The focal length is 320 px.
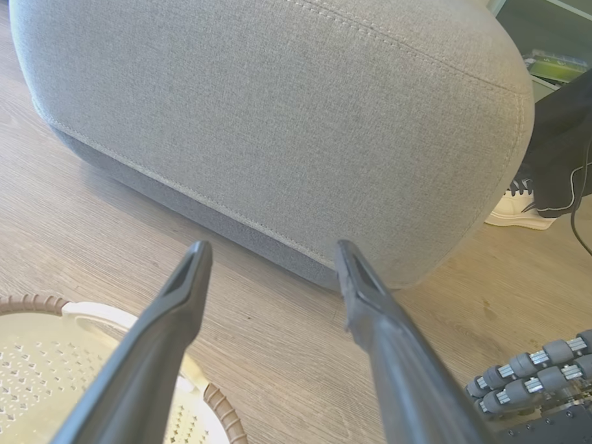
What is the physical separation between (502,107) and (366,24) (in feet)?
0.401

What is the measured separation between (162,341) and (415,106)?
9.45 inches

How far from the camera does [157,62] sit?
0.935 ft

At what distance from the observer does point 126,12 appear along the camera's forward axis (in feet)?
0.886

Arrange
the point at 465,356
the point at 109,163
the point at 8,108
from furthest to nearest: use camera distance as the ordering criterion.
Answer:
the point at 8,108, the point at 465,356, the point at 109,163

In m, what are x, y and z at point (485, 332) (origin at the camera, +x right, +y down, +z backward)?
(0.304, 0.179, -0.524)

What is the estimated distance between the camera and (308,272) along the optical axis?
402 millimetres

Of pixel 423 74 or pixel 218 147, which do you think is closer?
pixel 423 74

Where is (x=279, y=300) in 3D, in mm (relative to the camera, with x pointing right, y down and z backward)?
(-24, 110, -449)

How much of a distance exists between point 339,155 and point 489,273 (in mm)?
516

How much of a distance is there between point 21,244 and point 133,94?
259 millimetres

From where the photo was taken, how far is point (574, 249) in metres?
0.780

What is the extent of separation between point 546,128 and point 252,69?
0.744 meters

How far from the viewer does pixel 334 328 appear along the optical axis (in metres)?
0.445

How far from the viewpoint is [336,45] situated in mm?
239

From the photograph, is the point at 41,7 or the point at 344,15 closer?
the point at 344,15

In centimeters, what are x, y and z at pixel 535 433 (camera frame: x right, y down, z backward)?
(23.5, 20.9, -31.5)

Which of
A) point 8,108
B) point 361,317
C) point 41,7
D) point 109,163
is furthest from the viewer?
point 8,108

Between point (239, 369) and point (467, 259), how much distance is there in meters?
0.497

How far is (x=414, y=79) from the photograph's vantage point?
23.7 cm

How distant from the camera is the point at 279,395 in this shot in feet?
1.200

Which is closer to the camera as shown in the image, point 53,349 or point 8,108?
point 53,349

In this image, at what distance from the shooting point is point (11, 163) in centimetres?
46.8
